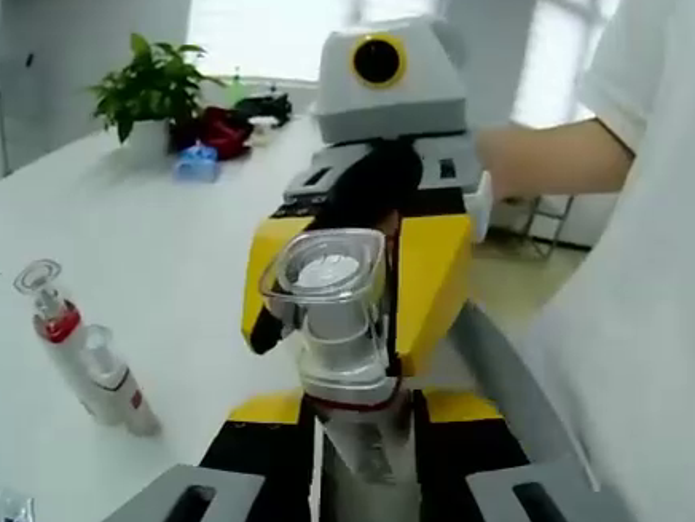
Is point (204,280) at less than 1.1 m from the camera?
yes
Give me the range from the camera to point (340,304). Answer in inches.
2.8 in
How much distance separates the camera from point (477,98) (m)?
2.023 m
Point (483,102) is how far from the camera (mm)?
2034 mm
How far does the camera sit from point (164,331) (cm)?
36.1 cm
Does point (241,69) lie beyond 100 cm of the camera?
yes
